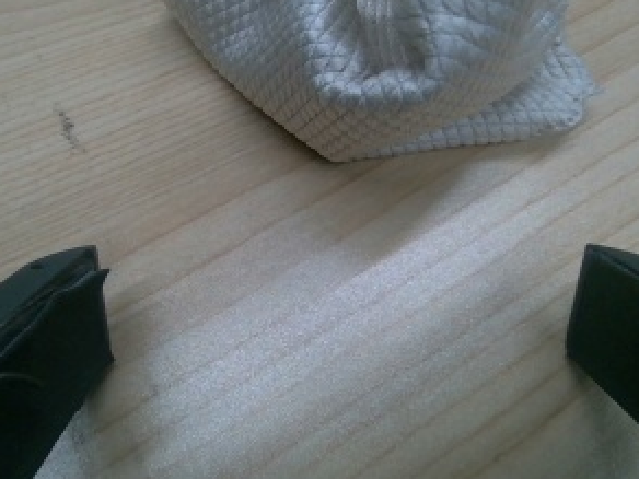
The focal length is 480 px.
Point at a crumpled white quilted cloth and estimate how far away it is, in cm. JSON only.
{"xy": [392, 64], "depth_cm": 8.3}
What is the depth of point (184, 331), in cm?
9.9
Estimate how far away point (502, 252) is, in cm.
10.6
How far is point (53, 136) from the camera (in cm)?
12.2
